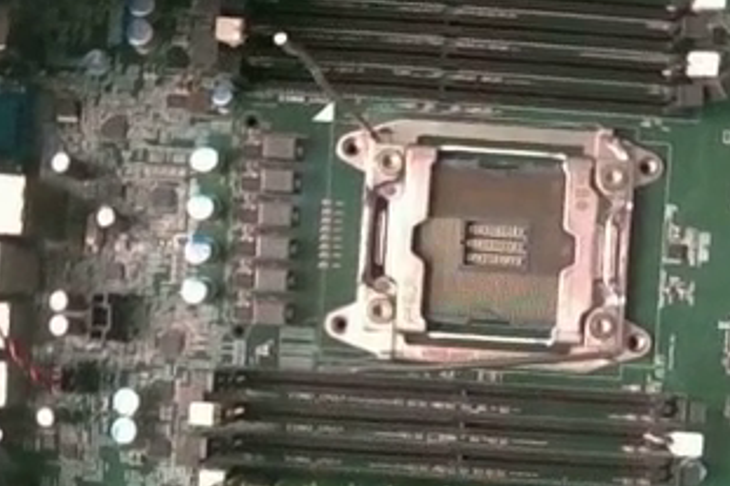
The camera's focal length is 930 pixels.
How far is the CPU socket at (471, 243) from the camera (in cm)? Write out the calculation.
Physical size ≈ 8.4 cm
Opposite edges: (362, 238), (627, 252)
Size in pixels = sqrt((627 - 362)^2 + (252 - 238)^2) = 265 px
Distance = focal length * physical size / size in pixels = 930 * 8.4 / 265 = 29.5 cm
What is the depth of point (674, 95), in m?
0.292
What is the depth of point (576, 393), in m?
0.295
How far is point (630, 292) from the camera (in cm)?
29.8
